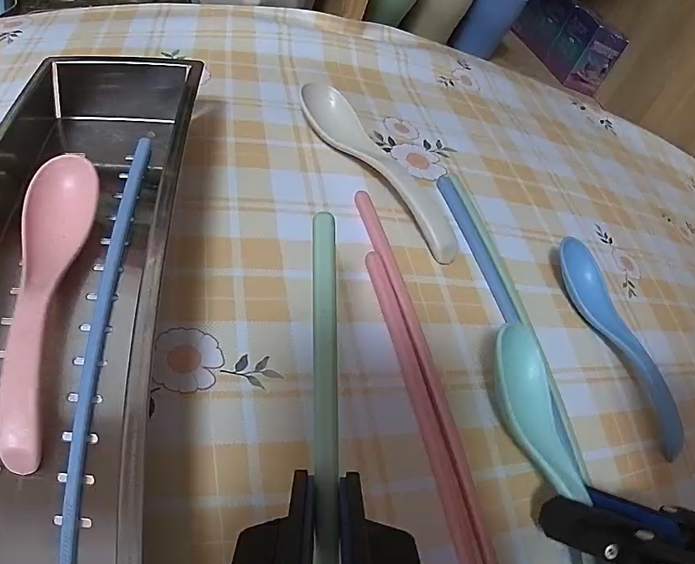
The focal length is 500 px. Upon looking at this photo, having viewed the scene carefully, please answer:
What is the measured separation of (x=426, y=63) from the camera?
0.428 m

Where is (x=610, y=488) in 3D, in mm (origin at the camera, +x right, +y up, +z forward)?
(136, -99, 212)

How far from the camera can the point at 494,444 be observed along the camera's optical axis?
0.208m

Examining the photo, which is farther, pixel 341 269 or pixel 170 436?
pixel 341 269

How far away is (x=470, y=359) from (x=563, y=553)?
0.102m

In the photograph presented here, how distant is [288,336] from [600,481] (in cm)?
17.0

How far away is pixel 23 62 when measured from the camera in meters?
0.295

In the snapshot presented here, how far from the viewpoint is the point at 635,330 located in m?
0.296

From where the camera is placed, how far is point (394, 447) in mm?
194

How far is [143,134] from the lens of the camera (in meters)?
0.270

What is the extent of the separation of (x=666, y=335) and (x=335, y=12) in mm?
398

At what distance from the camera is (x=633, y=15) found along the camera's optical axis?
0.558m

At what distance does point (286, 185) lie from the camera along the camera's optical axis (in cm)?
27.3

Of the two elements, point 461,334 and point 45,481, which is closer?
point 45,481

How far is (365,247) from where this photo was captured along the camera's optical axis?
25.9cm

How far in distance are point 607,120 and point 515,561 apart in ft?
1.783

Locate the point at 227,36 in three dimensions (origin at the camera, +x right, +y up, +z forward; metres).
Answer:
(-0.094, 0.206, 0.370)

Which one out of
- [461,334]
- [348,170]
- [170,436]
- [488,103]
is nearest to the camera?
[170,436]

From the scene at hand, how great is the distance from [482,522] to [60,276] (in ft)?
0.657

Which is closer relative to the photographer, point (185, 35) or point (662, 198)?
point (185, 35)

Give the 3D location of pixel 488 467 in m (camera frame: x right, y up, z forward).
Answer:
(0.062, -0.078, 0.200)

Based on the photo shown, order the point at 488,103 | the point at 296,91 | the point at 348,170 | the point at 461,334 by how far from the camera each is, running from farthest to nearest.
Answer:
the point at 488,103, the point at 296,91, the point at 348,170, the point at 461,334

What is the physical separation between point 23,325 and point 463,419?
186mm
